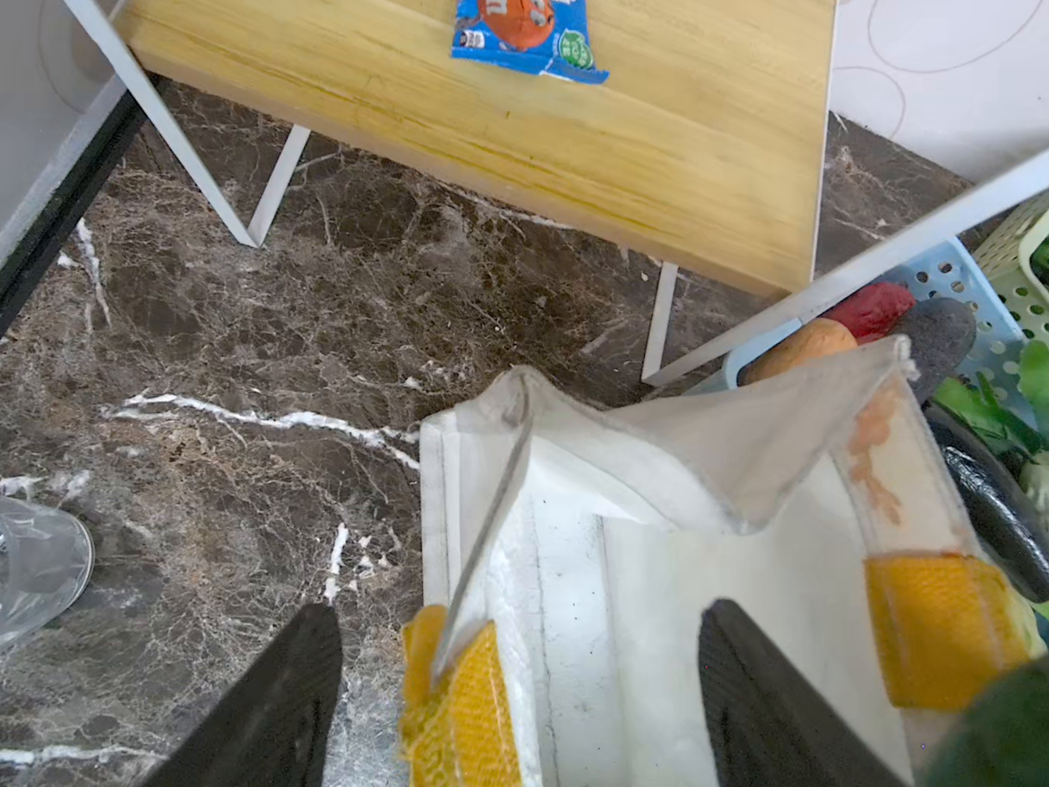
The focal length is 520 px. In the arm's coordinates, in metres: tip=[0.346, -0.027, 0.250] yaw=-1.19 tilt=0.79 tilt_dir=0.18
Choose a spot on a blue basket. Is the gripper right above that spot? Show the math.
Blue basket: pixel (937, 276)
Going straight down, the gripper lands at: (432, 557)
Gap right in the picture ≈ 0.343 m
Gap up in the picture ≈ 0.168 m
Picture right, in the arm's axes = (cos(yaw), sin(yaw)) = (cos(-1.19), sin(-1.19)) = (0.372, -0.928)
Picture up, in the arm's axes = (-sin(yaw), cos(yaw)) = (0.928, 0.372)
Move = gap right × picture right + gap up × picture up = 0.343 × (0.372, -0.928) + 0.168 × (0.928, 0.372) = (0.284, -0.256) m
Goal = tip + move = (0.346, -0.027) + (0.284, -0.256) = (0.630, -0.283) m
Distance to move = √(0.284² + (-0.256)²) = 0.382 m
Lined up (within 0.02 m)? 0.382 ≥ 0.02, so no
